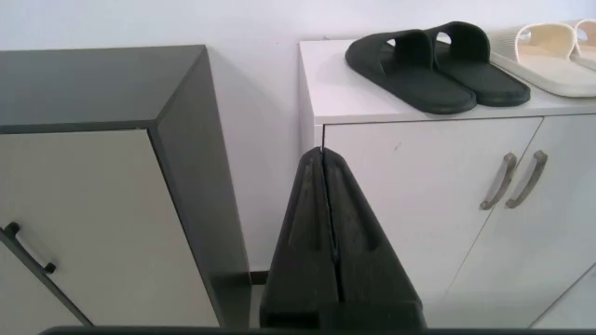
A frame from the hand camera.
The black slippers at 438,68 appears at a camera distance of 27.7 cm.
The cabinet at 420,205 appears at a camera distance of 30.3 cm.
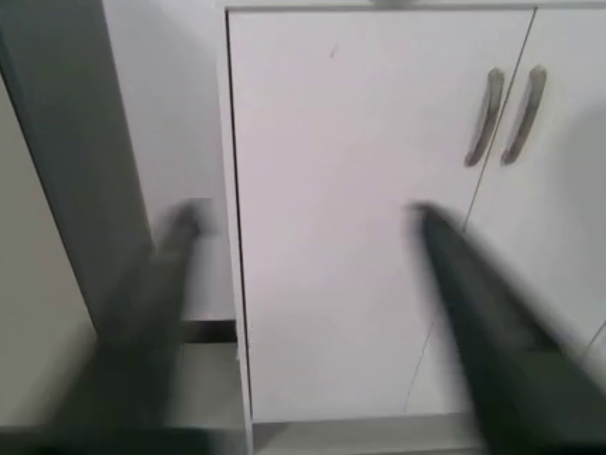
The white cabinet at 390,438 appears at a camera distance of 59.8 cm.
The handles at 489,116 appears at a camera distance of 31.9 cm.
